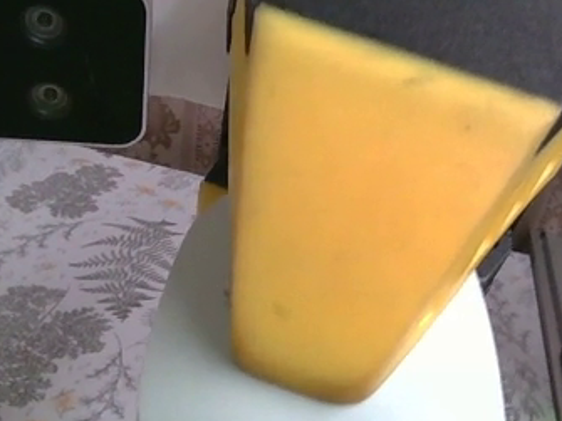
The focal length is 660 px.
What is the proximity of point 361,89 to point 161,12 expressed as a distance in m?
0.095

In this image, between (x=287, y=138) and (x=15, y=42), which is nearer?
(x=287, y=138)

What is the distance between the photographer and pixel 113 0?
131mm

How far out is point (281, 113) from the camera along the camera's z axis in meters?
0.065

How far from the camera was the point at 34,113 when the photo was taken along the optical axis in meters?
0.147

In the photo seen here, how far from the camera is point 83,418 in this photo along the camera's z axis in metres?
0.436

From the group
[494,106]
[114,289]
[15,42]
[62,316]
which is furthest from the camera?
[114,289]

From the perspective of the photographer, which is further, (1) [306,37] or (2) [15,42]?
(2) [15,42]

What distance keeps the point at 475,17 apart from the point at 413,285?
31 mm

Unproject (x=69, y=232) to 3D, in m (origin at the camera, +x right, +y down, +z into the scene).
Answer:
(-0.198, 0.021, 0.621)

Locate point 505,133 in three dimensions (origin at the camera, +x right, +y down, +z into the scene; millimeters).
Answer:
(22, -7, 63)

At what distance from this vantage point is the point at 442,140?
6.3cm

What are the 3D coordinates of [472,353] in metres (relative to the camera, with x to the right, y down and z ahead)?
(0.023, 0.017, 0.078)

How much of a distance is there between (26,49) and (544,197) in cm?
69.3

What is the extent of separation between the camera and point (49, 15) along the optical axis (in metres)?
0.131

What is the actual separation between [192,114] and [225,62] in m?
0.657

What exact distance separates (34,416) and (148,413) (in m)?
0.410

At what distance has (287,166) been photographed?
2.57 inches

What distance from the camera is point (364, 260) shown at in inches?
2.54

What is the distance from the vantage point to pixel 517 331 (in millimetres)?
583

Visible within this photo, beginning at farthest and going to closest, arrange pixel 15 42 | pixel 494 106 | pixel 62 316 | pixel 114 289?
pixel 114 289
pixel 62 316
pixel 15 42
pixel 494 106

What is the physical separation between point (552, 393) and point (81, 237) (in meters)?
0.437

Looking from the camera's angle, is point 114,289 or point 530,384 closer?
point 530,384
